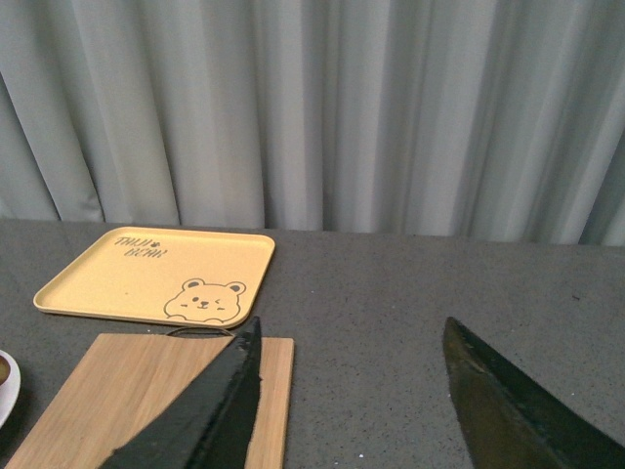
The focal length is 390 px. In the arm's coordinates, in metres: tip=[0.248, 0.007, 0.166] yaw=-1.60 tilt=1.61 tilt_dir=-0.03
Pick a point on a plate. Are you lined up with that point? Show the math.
Plate: at (10, 388)
Where the gripper would land if lowered straight down: below the picture
Error right in the picture ≈ -0.321 m
Error up in the picture ≈ 0.196 m
Picture right, in the arm's axes = (cos(yaw), sin(yaw)) = (cos(-1.60), sin(-1.60)) = (-0.029, -1.000)
Picture up, in the arm's axes = (-sin(yaw), cos(yaw)) = (1.000, -0.029)
Move = error right × picture right + error up × picture up = -0.321 × (-0.029, -1.000) + 0.196 × (1.000, -0.029) = (0.205, 0.315) m
Target = tip + move = (0.248, 0.007) + (0.205, 0.315) = (0.453, 0.322) m
Length of the move = √(0.205² + 0.315²) = 0.376 m
Lined up (within 0.02 m)? 0.376 ≥ 0.02, so no
